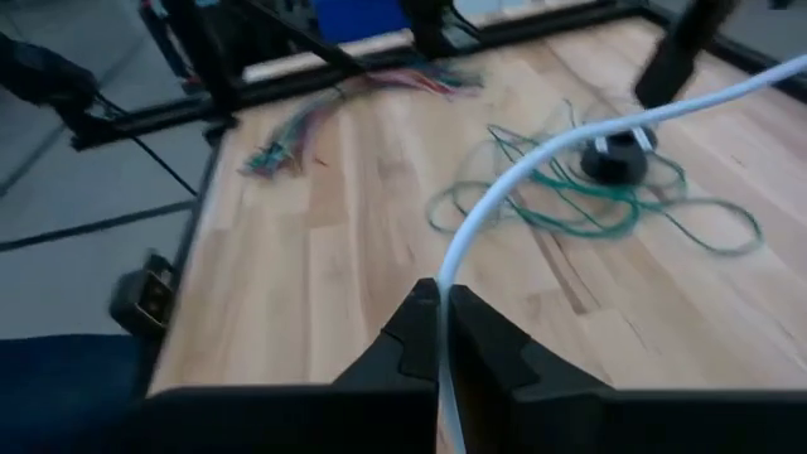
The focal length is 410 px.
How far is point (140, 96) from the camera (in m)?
2.71
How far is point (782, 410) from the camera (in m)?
0.04
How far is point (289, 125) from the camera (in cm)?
58.9
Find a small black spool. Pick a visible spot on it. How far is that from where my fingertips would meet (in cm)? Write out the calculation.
Where the fingertips would meet: at (445, 299), depth ≈ 10.9 cm
Small black spool: at (614, 153), depth ≈ 40.0 cm
Forward = object depth − fingertip depth = 40.0 − 10.9 = 29.1 cm
Right of the fingertips ≈ 19.5 cm
Down from the fingertips ≈ -9.4 cm
Total distance = √(forward² + right² + down²) = √(29.1² + 19.5² + (-9.4)²) = 36.3 cm
